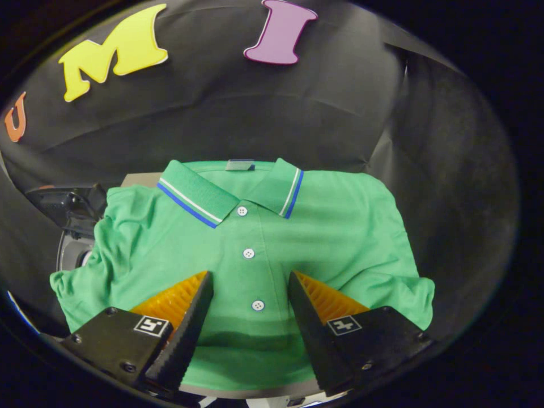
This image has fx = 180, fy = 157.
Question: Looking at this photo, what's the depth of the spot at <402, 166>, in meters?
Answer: 0.429 m

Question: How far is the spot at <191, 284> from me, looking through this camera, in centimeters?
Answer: 10.5 cm

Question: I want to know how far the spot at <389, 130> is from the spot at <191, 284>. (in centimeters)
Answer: 62.7 cm

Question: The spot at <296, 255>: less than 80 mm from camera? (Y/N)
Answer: N

